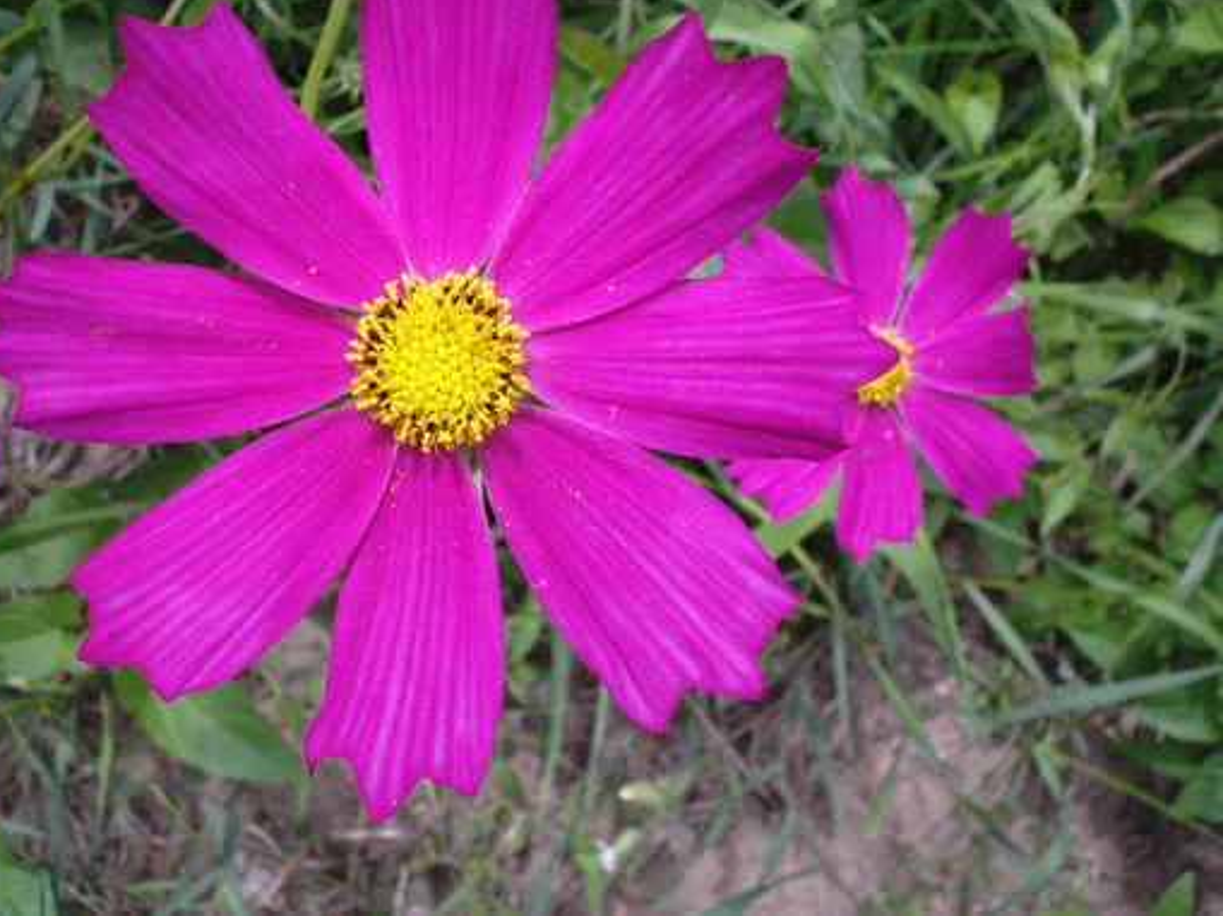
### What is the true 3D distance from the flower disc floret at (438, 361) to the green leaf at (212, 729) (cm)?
7.4

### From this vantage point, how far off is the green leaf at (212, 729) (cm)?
21.9

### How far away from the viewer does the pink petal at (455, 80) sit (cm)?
16.2

